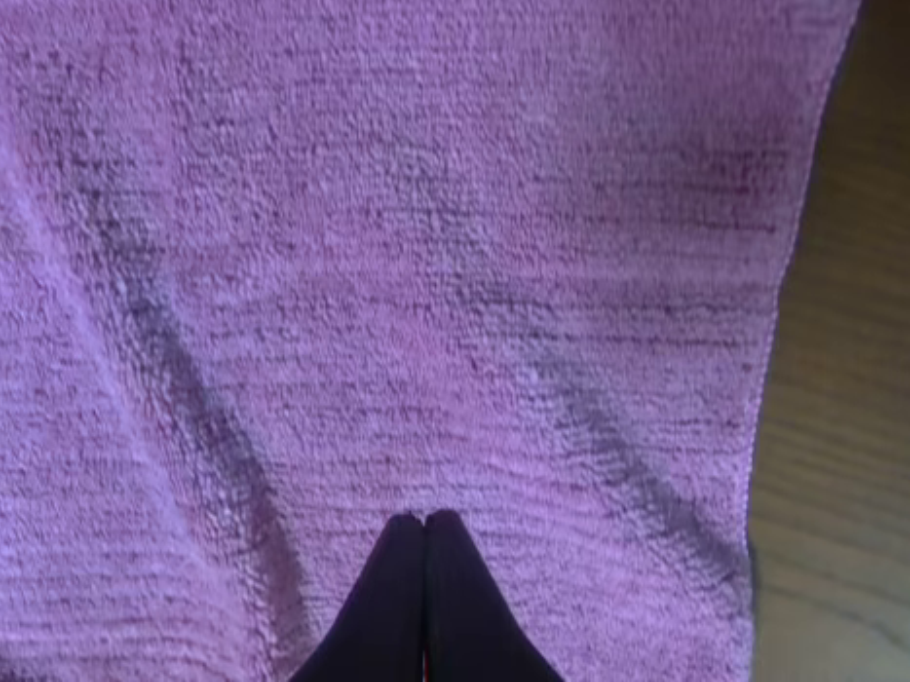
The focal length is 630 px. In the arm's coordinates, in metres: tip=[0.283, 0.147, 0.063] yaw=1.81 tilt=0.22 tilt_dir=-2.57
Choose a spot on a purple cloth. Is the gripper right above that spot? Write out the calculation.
Purple cloth: at (289, 260)
Spot straight below the gripper: (436, 401)
Offset right in the picture: about -0.037 m
Offset up in the picture: about 0.037 m
Picture right, in the arm's axes = (cos(yaw), sin(yaw)) = (cos(1.81), sin(1.81)) = (-0.237, 0.972)
Picture up, in the arm's axes = (-sin(yaw), cos(yaw)) = (-0.972, -0.237)
Move = offset right * picture right + offset up * picture up = -0.037 * (-0.237, 0.972) + 0.037 * (-0.972, -0.237) = (-0.027, -0.045) m
Target = tip + move = (0.283, 0.147) + (-0.027, -0.045) = (0.256, 0.102) m
Length of the move = sqrt((-0.027)^2 + (-0.045)^2) = 0.052 m
Lined up (within 0.02 m)? 0.052 >= 0.02, so no
